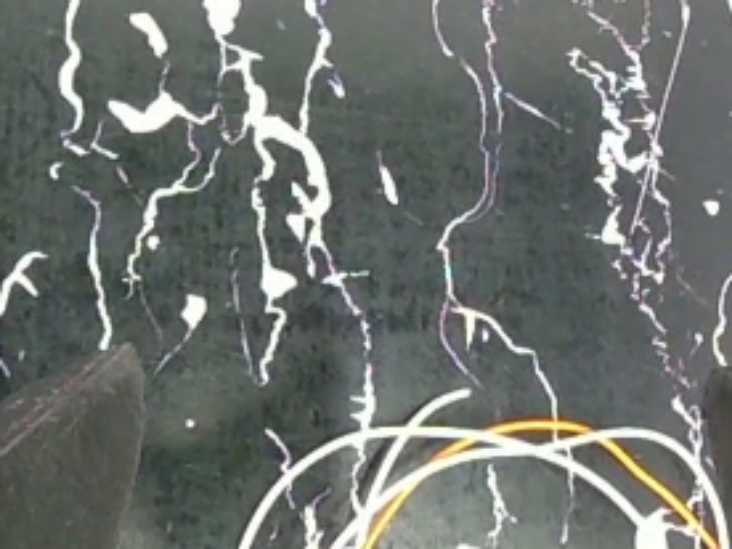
Q1. What's the range from the camera to the surface at (534, 404), in metres?
A1. 0.270 metres

Q2. How far away from the viewer does the surface at (611, 481) sit, in metres?
A2. 0.274 metres

Q3. Which one is less deep in the scene, the surface at (547, 181) or the surface at (22, 49)?
A3. The surface at (22, 49)

